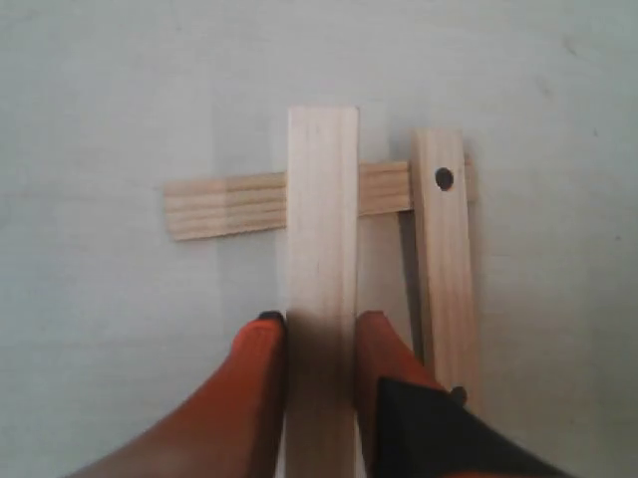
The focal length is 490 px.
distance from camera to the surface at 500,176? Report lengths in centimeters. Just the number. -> 18.8
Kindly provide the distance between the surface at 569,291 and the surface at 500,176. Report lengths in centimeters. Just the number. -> 5.1
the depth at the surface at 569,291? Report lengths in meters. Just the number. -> 0.190
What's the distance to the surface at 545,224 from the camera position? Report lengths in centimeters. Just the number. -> 19.1
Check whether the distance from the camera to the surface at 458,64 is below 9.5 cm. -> no
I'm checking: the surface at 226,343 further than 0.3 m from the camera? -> no
